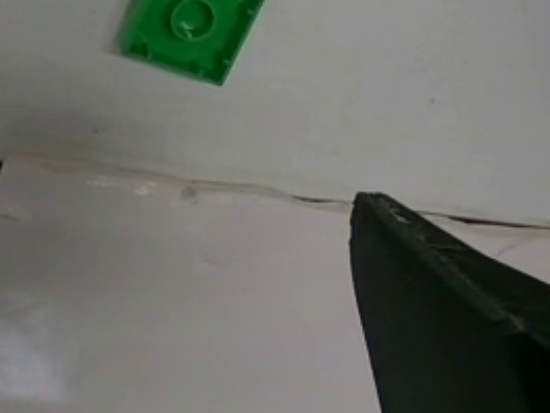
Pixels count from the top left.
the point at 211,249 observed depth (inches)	11.0
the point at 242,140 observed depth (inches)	10.4
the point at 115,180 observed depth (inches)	10.0
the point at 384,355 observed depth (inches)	5.4
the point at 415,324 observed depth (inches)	4.7
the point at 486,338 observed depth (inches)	3.8
